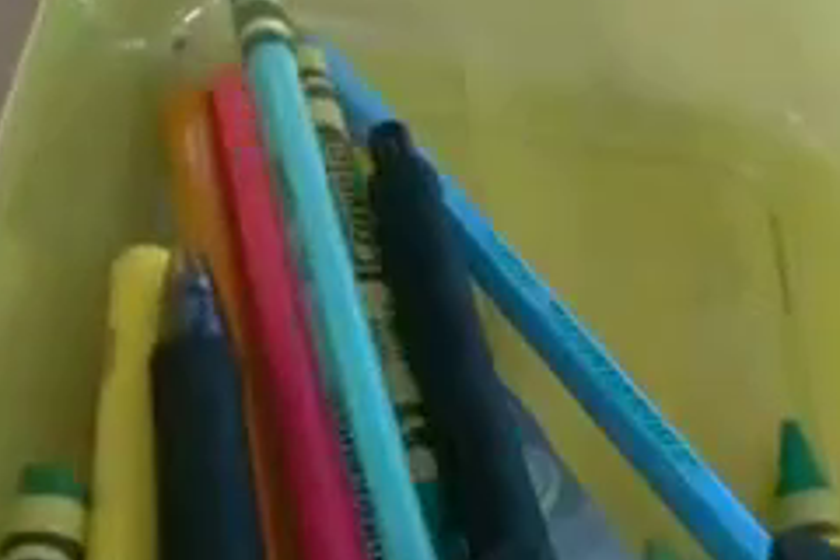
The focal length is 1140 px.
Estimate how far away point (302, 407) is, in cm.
13.8
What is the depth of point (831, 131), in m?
0.207
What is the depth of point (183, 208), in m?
0.159
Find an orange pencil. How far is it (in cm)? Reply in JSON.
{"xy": [197, 204], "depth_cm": 15.7}
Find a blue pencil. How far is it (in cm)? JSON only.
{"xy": [712, 512], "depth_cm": 13.8}
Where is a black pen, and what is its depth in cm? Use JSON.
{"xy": [208, 491], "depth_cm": 12.6}
